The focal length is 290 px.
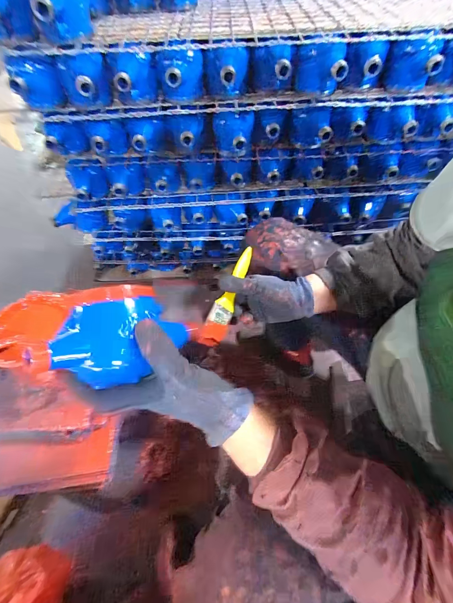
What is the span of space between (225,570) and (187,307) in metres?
0.76

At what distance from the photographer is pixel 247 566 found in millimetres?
249

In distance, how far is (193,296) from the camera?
0.97m

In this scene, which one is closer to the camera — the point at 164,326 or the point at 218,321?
the point at 164,326

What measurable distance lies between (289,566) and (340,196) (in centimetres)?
69.1

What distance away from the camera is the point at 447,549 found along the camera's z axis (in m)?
0.22

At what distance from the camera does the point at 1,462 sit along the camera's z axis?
467 millimetres

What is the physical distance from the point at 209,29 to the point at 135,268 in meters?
0.56

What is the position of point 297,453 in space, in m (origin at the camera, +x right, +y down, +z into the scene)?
(0.060, 0.129, 0.246)

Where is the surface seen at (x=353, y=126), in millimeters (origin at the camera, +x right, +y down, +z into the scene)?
(248, -344, 570)

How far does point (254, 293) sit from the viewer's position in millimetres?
441

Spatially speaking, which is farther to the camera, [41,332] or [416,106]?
[416,106]

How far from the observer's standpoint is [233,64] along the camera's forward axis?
1.603ft

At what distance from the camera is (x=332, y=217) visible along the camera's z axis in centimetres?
73.7

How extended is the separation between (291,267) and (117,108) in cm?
44.6

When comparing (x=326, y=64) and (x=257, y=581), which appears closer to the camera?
(x=257, y=581)

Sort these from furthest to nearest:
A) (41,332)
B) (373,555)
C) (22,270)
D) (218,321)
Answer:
(22,270)
(41,332)
(218,321)
(373,555)

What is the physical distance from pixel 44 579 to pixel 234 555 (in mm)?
350

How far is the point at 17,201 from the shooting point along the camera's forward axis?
1.65m

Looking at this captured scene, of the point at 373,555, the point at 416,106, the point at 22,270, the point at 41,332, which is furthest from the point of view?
the point at 22,270

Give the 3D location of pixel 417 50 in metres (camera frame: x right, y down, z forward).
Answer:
(0.329, -0.431, 0.500)

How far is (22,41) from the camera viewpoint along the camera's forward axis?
1.492 ft

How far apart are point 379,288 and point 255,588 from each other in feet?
1.23
